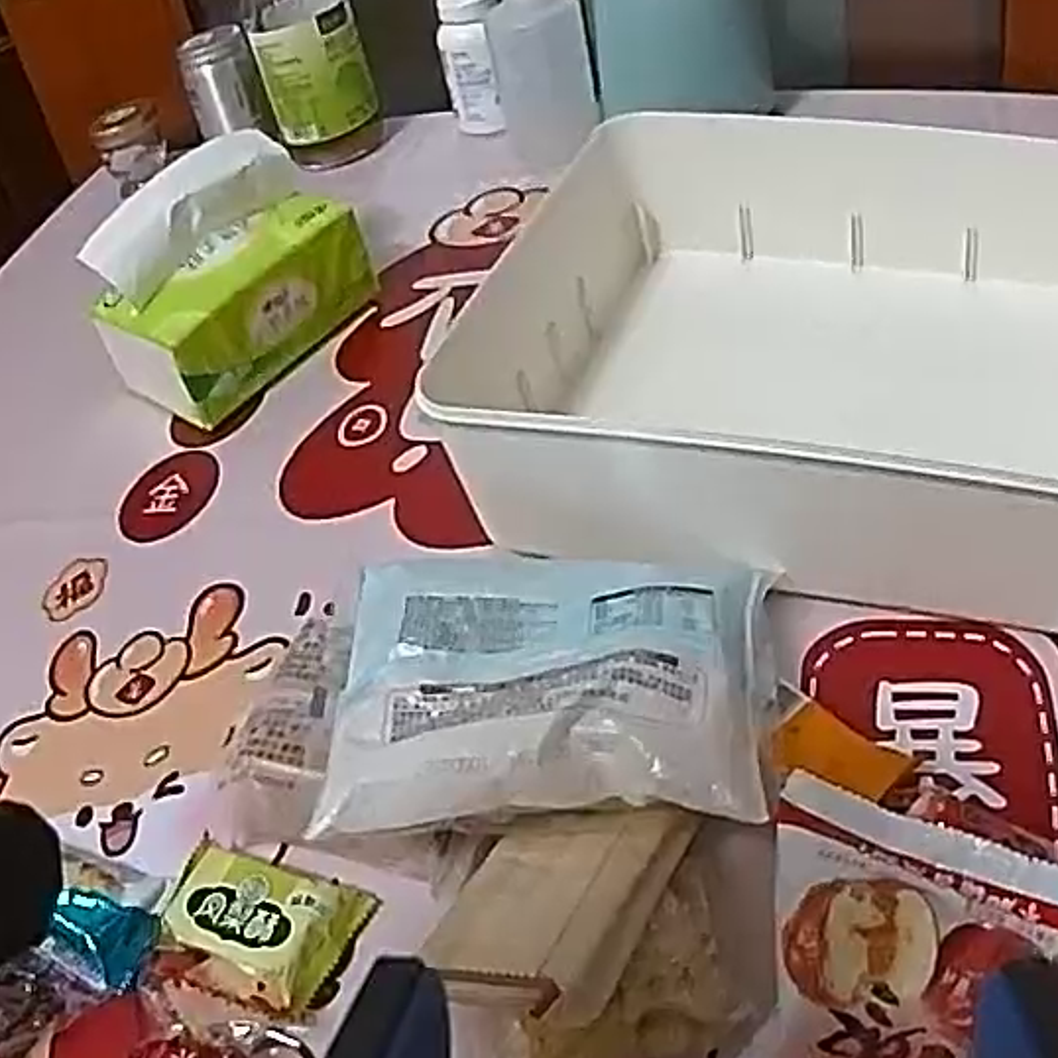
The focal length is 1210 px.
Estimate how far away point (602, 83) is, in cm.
70.4
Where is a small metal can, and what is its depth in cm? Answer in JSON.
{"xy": [219, 73], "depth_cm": 71.3}
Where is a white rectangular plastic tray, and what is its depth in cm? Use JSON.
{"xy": [907, 366], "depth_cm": 55.9}
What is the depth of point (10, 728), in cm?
48.4
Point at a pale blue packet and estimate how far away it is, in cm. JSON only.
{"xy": [504, 687], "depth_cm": 38.7}
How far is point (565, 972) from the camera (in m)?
0.325
